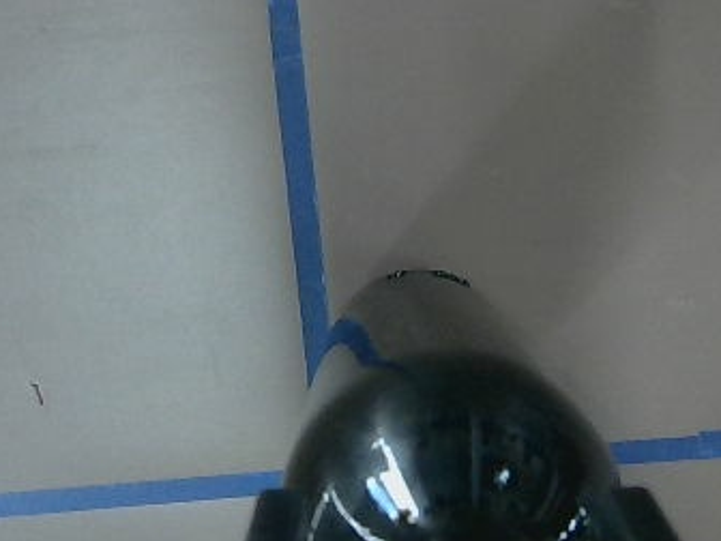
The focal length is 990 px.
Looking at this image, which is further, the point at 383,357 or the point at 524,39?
the point at 524,39

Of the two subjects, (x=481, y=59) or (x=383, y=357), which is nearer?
(x=383, y=357)

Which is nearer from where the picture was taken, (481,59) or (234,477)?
(481,59)

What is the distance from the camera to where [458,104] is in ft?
1.085

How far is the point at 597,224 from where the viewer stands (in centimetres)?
34.6

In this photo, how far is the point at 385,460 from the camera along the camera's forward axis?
0.216m

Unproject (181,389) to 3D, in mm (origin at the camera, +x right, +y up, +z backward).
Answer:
(-65, -43, -368)

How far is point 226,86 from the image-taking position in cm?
32.9

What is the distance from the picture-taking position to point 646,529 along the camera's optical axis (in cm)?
14.4

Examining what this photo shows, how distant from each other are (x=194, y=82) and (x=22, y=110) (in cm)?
5.9

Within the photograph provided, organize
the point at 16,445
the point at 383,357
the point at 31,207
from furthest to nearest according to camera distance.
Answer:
the point at 16,445 > the point at 31,207 > the point at 383,357

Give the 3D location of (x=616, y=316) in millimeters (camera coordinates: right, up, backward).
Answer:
(92, -16, -358)

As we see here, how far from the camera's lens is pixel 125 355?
363 millimetres

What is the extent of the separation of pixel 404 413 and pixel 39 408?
19.6 centimetres

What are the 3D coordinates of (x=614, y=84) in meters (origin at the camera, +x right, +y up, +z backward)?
(0.085, 0.062, -0.328)

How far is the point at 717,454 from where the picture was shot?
0.377 m

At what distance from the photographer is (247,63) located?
32.6cm

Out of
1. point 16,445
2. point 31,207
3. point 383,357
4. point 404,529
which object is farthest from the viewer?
point 16,445

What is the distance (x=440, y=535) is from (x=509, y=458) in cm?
2.5

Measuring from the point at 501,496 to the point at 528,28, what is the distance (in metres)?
0.174

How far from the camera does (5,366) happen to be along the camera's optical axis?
1.197 ft

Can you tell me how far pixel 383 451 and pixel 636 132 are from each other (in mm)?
170
